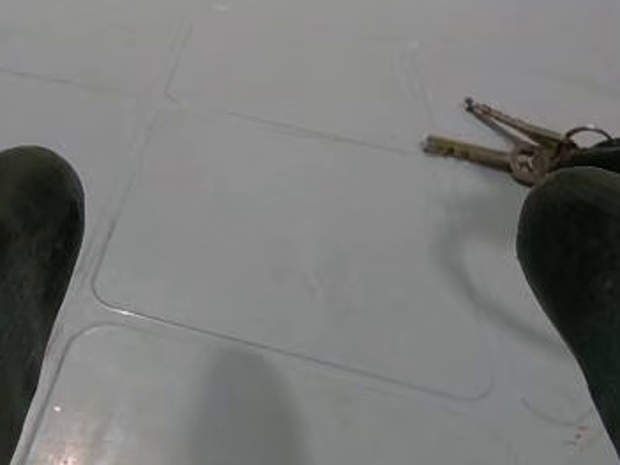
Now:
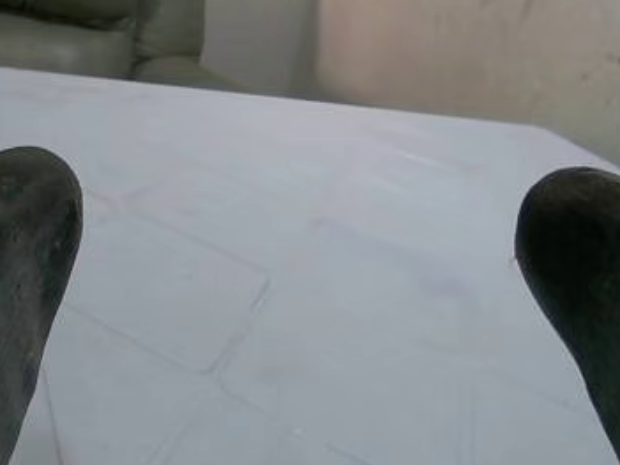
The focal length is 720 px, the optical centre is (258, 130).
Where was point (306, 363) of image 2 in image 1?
[12, 35]
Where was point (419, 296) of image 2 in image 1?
out of view
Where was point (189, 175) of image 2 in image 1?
out of view
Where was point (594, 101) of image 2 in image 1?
out of view
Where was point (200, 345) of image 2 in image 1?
out of view
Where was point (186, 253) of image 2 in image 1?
out of view
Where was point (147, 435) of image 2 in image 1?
out of view
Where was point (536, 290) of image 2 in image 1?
on the gripper
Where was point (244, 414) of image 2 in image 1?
out of view
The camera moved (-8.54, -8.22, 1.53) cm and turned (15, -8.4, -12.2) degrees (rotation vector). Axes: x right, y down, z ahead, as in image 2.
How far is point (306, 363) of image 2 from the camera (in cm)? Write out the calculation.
In image 1: (12, 35)
Lens distortion: small
Corrected for the turn = (12, 35) rotated by (-15, 8.4, 12.2) degrees = (131, 187)
Shift in y = 187 − 363 = -176 px
Pixels from centre = 187 − 130 = 57 px
Depth = (focal length × move down − pixels from centre × move ahead) ÷ shift = (720 × (-8.22) − 57 × 1.53) ÷ (-176) = (-5918.4 − 87.21) ÷ (-176) = -6005.61 ÷ (-176) = 34.1 cm
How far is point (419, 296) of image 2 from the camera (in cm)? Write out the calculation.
In image 1: out of view, so can't triangulate
Depth ≈ 43.0 cm
